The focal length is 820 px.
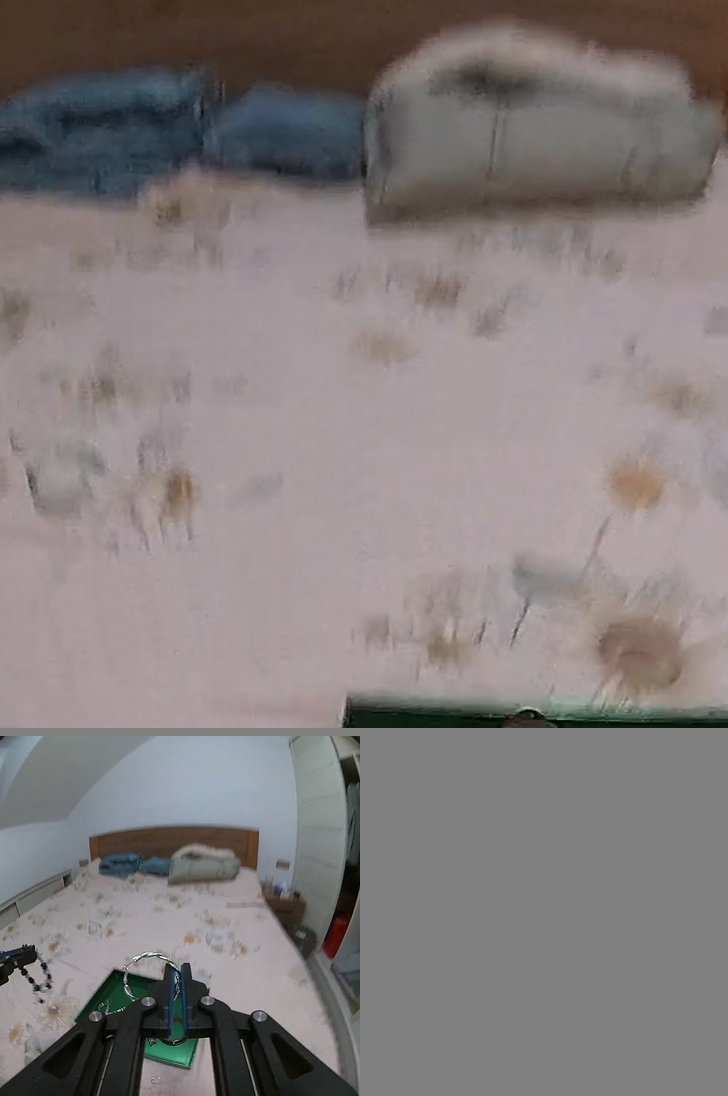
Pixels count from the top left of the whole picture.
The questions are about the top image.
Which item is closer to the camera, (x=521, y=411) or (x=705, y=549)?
(x=705, y=549)

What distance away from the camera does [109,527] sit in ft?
1.889

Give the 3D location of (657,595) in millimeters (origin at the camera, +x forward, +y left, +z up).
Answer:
(486, -188, -147)

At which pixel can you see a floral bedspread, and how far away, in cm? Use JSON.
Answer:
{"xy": [107, 581], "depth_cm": 52.1}

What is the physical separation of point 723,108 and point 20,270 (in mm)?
1315

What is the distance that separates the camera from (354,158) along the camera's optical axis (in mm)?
1319

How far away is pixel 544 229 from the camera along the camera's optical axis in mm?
1153

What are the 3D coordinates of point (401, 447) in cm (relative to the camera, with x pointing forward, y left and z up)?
(66.0, -3.0, -6.7)

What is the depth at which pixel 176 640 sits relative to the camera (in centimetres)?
46.6

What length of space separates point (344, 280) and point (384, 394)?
306mm

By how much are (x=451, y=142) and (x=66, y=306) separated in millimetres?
566

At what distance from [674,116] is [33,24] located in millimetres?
1269

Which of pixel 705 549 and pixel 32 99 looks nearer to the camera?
pixel 705 549

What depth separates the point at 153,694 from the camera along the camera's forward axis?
428 millimetres

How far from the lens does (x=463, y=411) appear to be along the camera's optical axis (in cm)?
71.0

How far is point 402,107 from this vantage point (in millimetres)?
1222

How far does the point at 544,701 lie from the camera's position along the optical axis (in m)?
0.408

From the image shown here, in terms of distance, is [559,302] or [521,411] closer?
[521,411]
